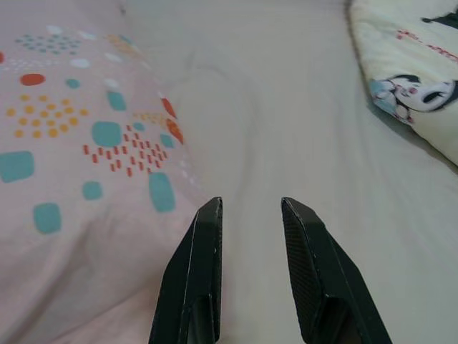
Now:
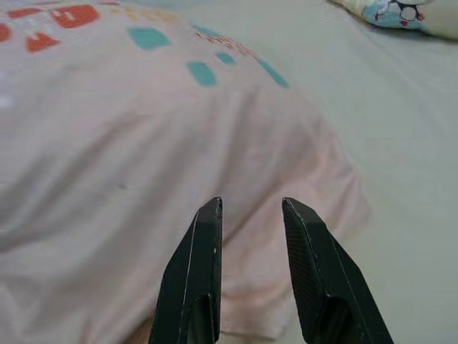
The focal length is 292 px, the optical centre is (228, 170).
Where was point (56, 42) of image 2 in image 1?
out of view
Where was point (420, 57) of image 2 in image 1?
[393, 161]
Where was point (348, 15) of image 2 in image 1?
[360, 75]
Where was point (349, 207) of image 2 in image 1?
hidden
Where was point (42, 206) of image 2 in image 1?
out of view
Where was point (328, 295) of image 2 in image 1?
on the gripper
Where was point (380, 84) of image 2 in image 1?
[332, 184]
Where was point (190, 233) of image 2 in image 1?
on the gripper
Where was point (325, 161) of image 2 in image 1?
hidden
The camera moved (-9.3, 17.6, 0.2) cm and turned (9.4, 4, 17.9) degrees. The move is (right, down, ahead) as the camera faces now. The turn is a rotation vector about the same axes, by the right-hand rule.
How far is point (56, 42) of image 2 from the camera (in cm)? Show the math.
Match in image 1: out of view, so can't triangulate
Depth: about 20.5 cm
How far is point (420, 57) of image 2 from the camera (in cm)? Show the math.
Match in image 1: (393, 161)
Lens distortion: small
Corrected for the turn = (393, 161) rotated by (-9.4, -4, -17.9) degrees = (364, 162)
Shift in y = 162 - 57 = 105 px
Pixels from centre = 162 - 170 = -8 px
Depth = (focal length * move down - pixels from centre * move ahead) / shift = (292 * 17.6 - (-8) * 0.2) / 105 = (5139.2 - (-1.6)) / 105 = 5140.8 / 105 = 49.0 cm
